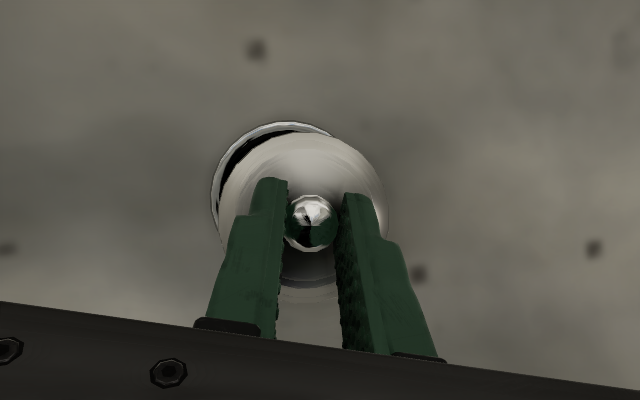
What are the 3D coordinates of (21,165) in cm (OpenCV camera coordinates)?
(-16.4, -1.9, 23.0)

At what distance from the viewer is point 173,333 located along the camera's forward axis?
0.201ft

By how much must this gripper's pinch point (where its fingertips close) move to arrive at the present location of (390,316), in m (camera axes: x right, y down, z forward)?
(0.019, 0.023, -0.059)

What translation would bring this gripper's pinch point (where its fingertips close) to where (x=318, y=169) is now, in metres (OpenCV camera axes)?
(0.003, -0.015, 0.008)

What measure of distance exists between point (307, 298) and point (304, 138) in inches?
2.46

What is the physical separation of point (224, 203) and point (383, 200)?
6.2cm

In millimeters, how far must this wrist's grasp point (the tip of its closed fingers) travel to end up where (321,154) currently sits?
23

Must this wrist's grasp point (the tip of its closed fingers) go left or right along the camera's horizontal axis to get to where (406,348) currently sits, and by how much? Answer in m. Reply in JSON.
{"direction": "right", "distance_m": 0.021}

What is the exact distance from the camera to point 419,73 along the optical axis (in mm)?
254

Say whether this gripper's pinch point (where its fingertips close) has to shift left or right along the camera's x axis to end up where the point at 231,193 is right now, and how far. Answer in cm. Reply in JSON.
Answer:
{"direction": "left", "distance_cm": 3.0}

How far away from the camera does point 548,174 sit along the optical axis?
268 mm

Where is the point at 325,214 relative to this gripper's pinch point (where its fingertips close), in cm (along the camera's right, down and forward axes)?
(0.5, 0.2, -1.0)

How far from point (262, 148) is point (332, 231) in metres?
0.043

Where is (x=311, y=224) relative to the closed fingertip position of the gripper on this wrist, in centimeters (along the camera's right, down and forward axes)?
(0.0, 0.5, -1.1)

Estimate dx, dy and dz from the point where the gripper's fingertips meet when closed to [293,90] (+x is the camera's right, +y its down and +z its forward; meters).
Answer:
(-0.012, -0.068, 0.093)

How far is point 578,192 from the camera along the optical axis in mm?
272

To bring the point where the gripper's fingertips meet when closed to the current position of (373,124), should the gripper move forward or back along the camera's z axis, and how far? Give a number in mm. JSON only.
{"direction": "forward", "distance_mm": 100}

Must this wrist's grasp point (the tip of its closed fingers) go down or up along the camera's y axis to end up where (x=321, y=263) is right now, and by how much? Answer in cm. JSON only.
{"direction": "down", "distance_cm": 2.1}

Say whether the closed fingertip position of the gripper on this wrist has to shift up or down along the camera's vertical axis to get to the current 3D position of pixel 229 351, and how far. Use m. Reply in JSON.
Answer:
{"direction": "down", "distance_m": 0.019}

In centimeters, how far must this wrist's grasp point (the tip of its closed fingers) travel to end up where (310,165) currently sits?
1.8
